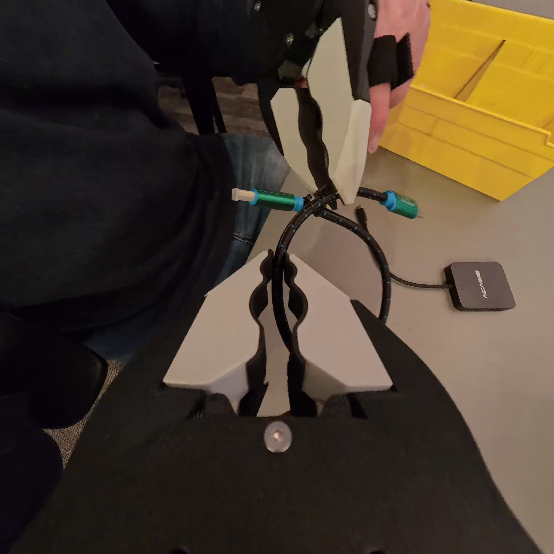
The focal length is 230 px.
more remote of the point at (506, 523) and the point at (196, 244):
point at (196, 244)
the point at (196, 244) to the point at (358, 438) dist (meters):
0.32
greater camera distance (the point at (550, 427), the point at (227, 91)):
point at (227, 91)
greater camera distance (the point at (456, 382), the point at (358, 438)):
point at (456, 382)
